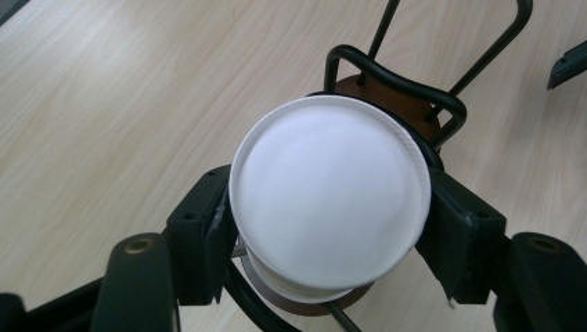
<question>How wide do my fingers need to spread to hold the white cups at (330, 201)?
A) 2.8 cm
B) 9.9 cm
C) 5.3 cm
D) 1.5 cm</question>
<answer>C</answer>
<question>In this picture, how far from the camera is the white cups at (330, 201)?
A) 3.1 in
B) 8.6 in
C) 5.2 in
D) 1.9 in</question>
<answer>A</answer>
